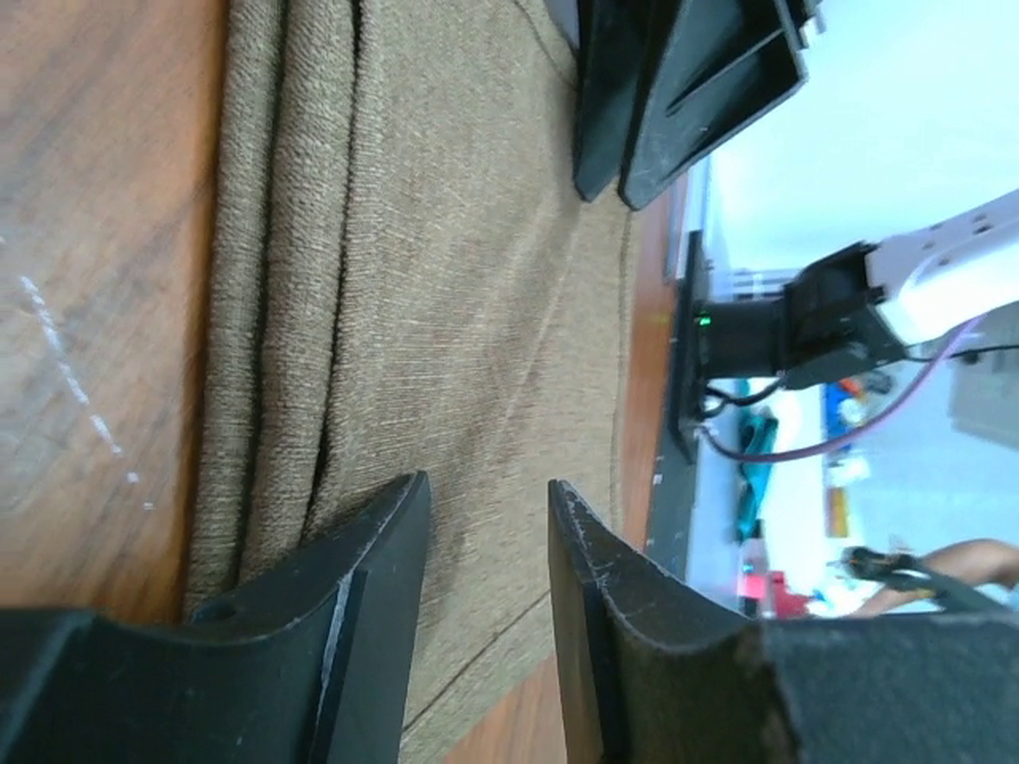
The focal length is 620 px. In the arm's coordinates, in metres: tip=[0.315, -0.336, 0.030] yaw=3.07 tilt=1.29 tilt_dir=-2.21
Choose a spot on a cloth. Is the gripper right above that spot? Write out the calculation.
Cloth: pixel (419, 311)
Where the gripper would land: (412, 486)
Offset right in the picture ≈ -0.005 m
Offset up in the picture ≈ 0.044 m
Picture right, in the arm's axes = (cos(yaw), sin(yaw)) = (cos(3.07), sin(3.07)) = (-0.997, 0.072)
Picture up, in the arm's axes = (-sin(yaw), cos(yaw)) = (-0.072, -0.997)
Move = offset right * picture right + offset up * picture up = -0.005 * (-0.997, 0.072) + 0.044 * (-0.072, -0.997) = (0.002, -0.044) m
Goal = tip + move = (0.315, -0.336) + (0.002, -0.044) = (0.317, -0.380) m
Length of the move = sqrt(0.002^2 + (-0.044)^2) = 0.044 m
Lined up (within 0.02 m)? 0.044 >= 0.02, so no
